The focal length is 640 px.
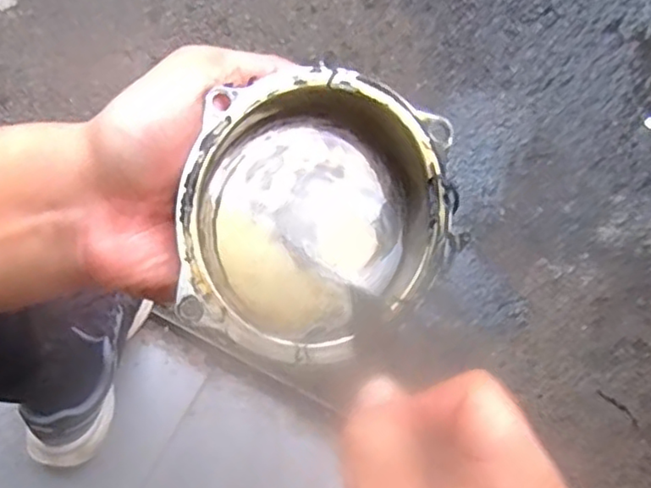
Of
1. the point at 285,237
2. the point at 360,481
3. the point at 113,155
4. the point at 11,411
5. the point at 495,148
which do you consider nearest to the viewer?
the point at 360,481

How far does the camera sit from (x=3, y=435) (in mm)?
724

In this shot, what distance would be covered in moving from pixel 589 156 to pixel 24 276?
82.8 centimetres

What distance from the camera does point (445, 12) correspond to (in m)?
0.95

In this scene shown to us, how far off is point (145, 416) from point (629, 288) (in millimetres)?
631

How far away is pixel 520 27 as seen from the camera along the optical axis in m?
0.95

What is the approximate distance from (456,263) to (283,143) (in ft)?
1.98

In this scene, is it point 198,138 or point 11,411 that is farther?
point 11,411

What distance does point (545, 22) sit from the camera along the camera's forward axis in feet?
3.13

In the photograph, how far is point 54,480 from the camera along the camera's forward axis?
72.1cm

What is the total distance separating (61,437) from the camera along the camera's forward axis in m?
0.66

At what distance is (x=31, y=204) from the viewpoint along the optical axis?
0.22 meters

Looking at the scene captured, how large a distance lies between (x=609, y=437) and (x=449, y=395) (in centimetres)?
65.8

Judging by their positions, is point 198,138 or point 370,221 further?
point 370,221

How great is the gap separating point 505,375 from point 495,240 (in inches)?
6.90

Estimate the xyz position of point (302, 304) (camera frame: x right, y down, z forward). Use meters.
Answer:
(-0.009, 0.024, 0.261)

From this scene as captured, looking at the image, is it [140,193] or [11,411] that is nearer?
[140,193]

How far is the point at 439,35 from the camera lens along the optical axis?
0.94m

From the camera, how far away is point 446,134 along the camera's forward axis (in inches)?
9.84

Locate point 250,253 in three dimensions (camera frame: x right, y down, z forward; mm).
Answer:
(-31, 4, 259)

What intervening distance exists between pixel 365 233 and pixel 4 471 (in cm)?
63.9

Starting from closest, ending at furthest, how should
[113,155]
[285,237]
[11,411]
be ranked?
[113,155], [285,237], [11,411]

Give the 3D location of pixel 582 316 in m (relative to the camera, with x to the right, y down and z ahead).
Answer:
(0.326, 0.093, 0.825)
